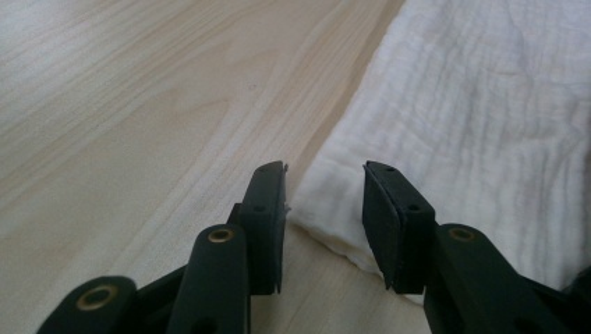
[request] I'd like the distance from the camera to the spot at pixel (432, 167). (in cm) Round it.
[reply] 12 cm
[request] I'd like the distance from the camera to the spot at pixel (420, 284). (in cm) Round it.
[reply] 7 cm
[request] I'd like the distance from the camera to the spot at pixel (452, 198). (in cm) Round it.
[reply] 11 cm
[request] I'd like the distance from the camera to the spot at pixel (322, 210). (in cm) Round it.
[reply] 12 cm
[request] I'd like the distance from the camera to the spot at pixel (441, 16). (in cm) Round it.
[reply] 19 cm
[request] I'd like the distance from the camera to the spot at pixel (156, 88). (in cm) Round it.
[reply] 14 cm
